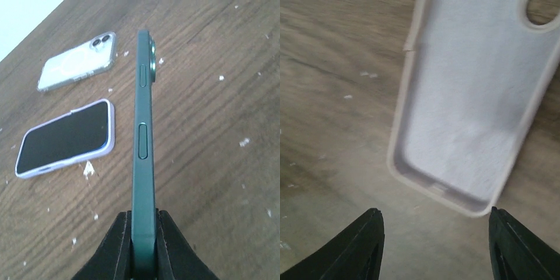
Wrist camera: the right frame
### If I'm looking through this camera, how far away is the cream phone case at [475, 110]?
approximately 13.1 cm

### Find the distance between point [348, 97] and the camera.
approximately 17.9 cm

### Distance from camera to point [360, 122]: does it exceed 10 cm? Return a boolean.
true

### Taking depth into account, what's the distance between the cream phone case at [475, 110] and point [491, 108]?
approximately 0.9 cm

